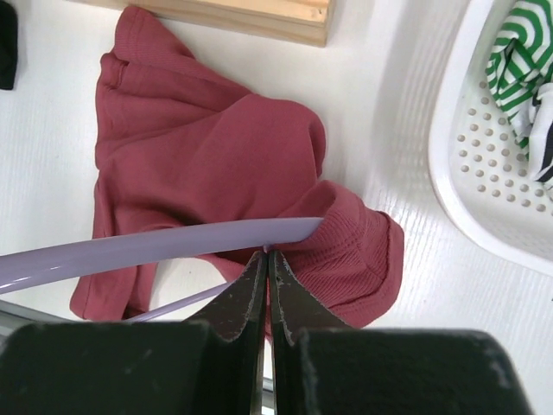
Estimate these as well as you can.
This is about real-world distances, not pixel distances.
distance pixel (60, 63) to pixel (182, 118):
14.1 cm.
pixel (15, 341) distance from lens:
3.3 cm.
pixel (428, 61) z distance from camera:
26.7 cm.
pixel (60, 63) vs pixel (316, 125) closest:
Pixel (316, 125).
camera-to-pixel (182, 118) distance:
28.3 cm.
